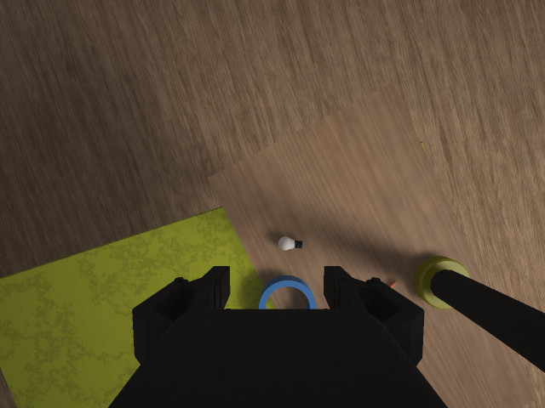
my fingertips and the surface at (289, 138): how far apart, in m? I'd put it at 0.307 m.
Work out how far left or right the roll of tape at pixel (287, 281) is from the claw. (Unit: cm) That's 1.8 cm to the right.
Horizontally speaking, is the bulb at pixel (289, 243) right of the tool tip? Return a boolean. true
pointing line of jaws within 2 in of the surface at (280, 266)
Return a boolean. false
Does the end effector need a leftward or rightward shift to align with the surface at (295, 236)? Should be right.
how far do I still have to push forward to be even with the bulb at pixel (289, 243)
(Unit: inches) Looks like 9.8 in.
